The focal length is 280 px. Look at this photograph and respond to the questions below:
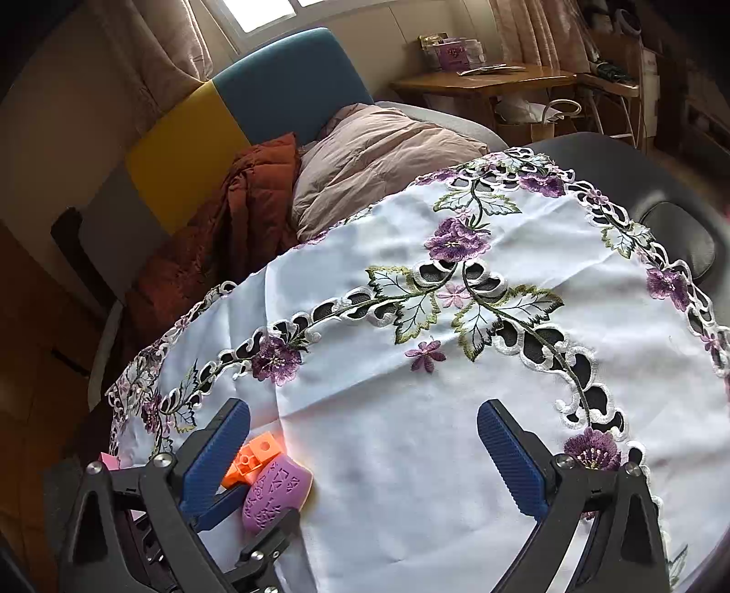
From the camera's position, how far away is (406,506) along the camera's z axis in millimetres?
151

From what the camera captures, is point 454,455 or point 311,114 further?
point 311,114

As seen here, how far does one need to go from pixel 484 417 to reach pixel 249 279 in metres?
0.338

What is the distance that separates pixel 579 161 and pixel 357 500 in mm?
465

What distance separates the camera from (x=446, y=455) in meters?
0.162

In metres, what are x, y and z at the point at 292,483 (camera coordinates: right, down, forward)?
(-0.048, 0.113, 0.164)

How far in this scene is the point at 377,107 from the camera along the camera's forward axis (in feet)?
1.819

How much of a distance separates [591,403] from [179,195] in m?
0.964

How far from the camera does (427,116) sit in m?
0.502

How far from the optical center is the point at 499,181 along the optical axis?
281 mm

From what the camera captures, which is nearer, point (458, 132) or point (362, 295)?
point (362, 295)

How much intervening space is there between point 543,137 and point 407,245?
778 mm

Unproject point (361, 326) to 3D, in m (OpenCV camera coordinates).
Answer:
(-0.002, 0.006, 0.243)

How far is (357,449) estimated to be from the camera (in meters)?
0.186

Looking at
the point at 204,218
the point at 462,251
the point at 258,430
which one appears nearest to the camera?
the point at 258,430

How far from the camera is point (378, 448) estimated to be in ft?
0.595

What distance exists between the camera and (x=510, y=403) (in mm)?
163

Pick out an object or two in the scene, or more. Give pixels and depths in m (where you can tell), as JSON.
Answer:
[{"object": "pink pillow", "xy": [379, 160], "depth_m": 0.406}, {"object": "egg", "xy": [278, 495], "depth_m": 0.159}, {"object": "wooden desk", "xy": [484, 82]}, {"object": "rust blanket", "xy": [247, 210], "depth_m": 0.486}]
